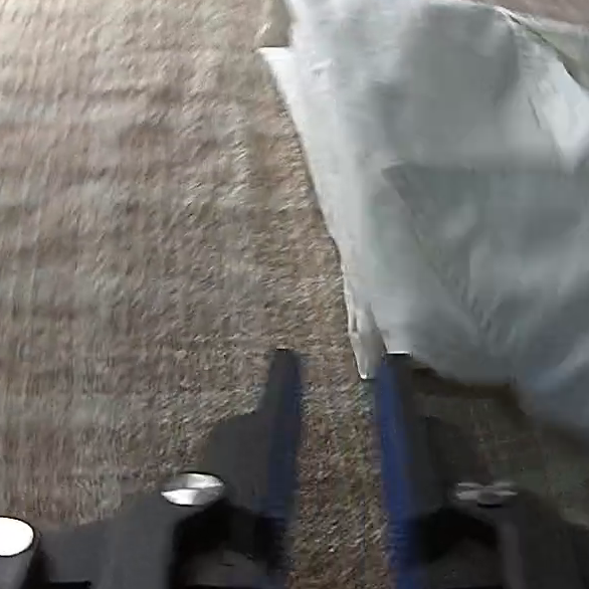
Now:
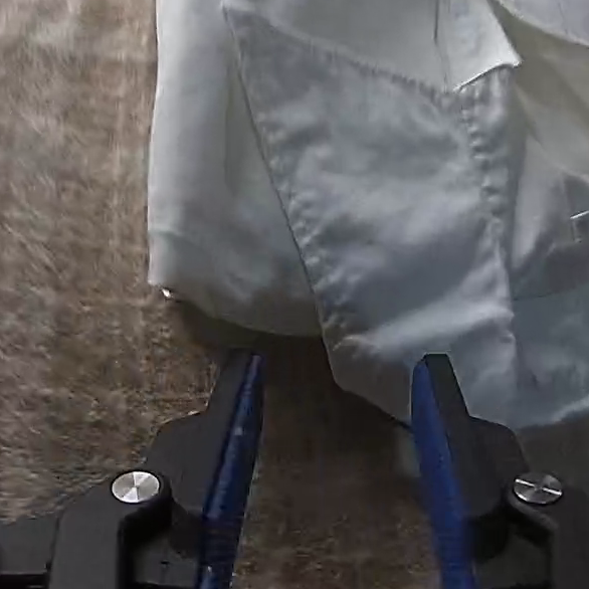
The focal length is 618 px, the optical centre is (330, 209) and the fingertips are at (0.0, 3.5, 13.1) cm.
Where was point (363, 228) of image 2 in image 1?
[525, 296]
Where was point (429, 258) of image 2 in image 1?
[578, 303]
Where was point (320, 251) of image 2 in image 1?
[496, 323]
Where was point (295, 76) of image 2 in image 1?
[448, 200]
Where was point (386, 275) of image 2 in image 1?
[548, 325]
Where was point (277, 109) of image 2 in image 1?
[441, 229]
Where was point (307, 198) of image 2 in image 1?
[479, 288]
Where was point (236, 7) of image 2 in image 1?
[392, 164]
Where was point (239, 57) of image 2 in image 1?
[401, 201]
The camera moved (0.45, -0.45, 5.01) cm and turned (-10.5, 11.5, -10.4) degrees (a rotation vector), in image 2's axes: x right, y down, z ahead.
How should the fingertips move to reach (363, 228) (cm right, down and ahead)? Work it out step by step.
Match in image 1: (525, 296)
Lens distortion: too large to triangulate
Depth ≈ 14.0 cm
Right of the camera = (x - centre x) * depth / focal length = (363 - 330) * 14.0 / 618 = 0.7 cm
Down from the camera = (y - centre y) * depth / focal length = (228 - 209) * 14.0 / 618 = 0.4 cm
Offset = (right, down, depth) - fingertips = (0.7, 0.4, 14.0) - (0.0, 3.5, 13.1) = (0.7, -3.1, 0.9) cm
Would closing now pinch that exact spot? no
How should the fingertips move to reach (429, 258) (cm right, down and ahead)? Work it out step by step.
Match in image 1: (578, 303)
Lens distortion: too large to triangulate
Depth ≈ 14.5 cm
Right of the camera = (x - centre x) * depth / focal length = (429 - 330) * 14.5 / 618 = 2.3 cm
Down from the camera = (y - centre y) * depth / focal length = (258 - 209) * 14.5 / 618 = 1.1 cm
Offset = (right, down, depth) - fingertips = (2.3, 1.1, 14.5) - (0.0, 3.5, 13.1) = (2.3, -2.4, 1.4) cm
Would closing now pinch that exact spot? no
